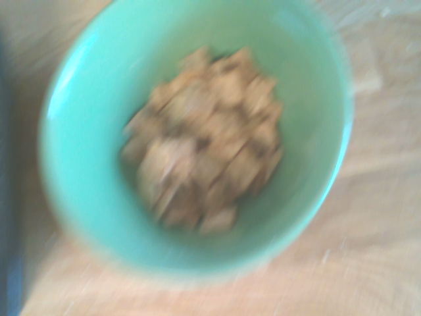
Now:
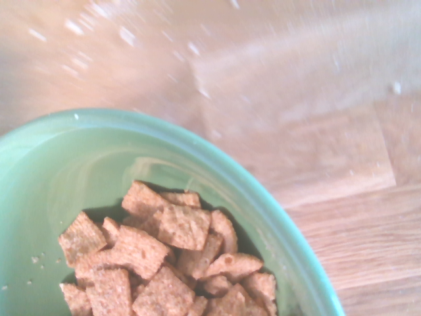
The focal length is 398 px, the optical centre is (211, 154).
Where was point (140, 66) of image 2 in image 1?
out of view
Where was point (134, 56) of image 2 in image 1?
out of view
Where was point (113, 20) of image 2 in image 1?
out of view
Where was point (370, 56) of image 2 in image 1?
out of view
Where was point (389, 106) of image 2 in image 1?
[376, 26]
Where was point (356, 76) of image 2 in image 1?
[351, 2]
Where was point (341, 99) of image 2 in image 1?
[339, 20]
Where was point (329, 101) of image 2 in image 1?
[330, 21]
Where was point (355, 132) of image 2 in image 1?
[350, 47]
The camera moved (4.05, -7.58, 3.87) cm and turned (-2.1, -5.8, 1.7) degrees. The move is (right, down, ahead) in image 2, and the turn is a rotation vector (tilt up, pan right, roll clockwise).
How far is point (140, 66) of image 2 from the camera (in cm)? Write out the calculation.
Match in image 1: out of view, so can't triangulate
Depth by eye ≈ 24.9 cm
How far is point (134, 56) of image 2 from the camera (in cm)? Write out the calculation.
Match in image 1: out of view, so can't triangulate
Depth by eye ≈ 25.0 cm
